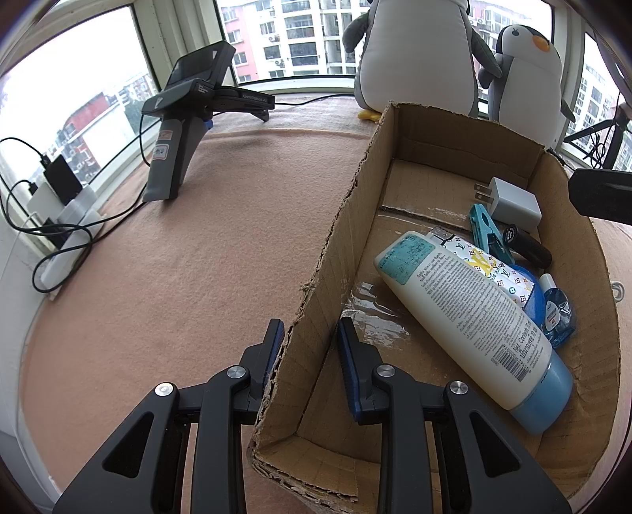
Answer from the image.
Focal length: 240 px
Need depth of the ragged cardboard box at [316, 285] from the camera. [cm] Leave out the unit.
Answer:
8.2
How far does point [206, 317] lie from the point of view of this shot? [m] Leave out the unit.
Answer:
0.147
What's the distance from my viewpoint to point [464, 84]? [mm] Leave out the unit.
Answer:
197
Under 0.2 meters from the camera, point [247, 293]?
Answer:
Yep
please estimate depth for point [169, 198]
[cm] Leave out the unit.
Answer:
21.8
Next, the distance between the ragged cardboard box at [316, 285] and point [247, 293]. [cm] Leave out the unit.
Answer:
8.5
